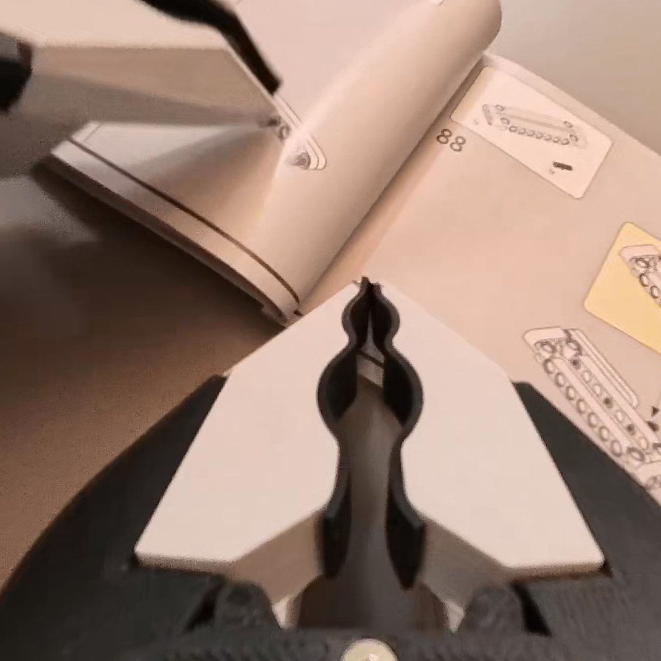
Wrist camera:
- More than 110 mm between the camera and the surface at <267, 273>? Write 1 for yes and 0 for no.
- 1
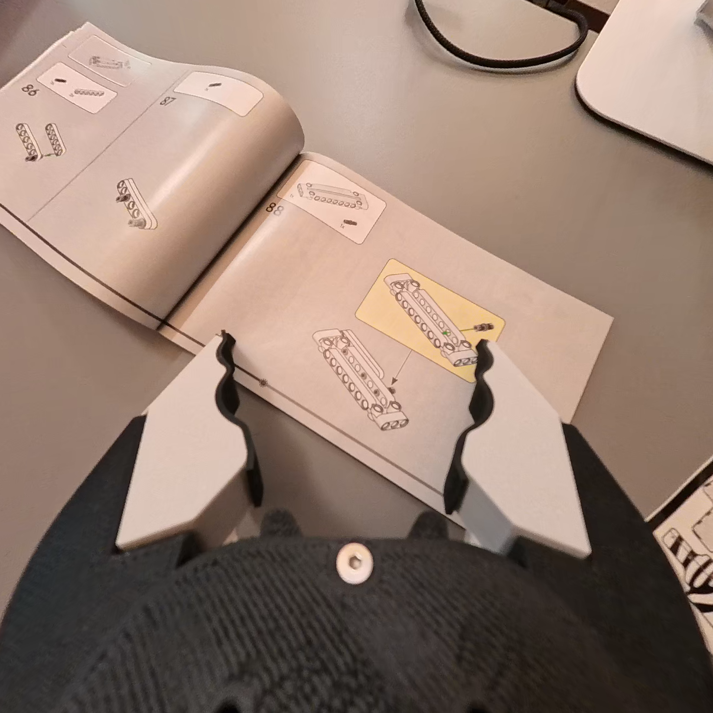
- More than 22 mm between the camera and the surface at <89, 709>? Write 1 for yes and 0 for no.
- 1
